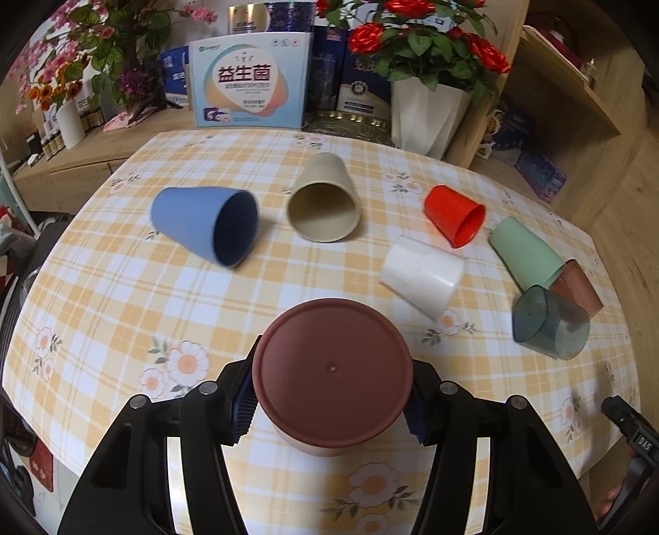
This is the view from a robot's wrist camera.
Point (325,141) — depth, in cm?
42.2
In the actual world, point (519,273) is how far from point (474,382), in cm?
16.2
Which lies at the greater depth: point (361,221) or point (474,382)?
point (361,221)
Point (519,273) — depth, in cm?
25.7
